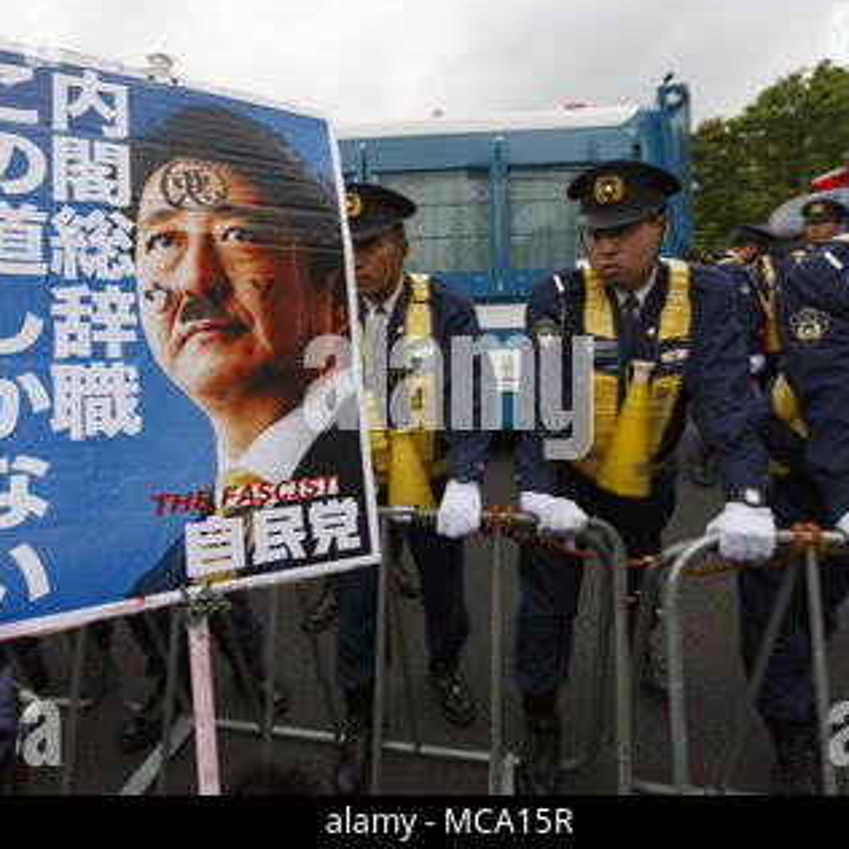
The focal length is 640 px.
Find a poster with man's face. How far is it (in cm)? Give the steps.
Pixel: (132, 345)
Edges: (122, 65), (138, 608)
Size in the image = √((138 − 122)² + (608 − 65)²) = 543 px
Real size ≈ 74.8 cm
Distance from the camera = focal length × real size / size in the image = 640 × 74.8 / 543 = 88.2 cm
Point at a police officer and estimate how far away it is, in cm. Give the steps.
Pixel: (613, 468)
Edges: (549, 791), (667, 173)
Size in the image = √((667 − 549)² + (791 − 173)²) = 629 px
Real size ≈ 137.8 cm
Distance from the camera = focal length × real size / size in the image = 640 × 137.8 / 629 = 140.2 cm
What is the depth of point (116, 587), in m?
0.849
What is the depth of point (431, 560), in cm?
159.6
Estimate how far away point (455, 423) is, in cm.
149.4
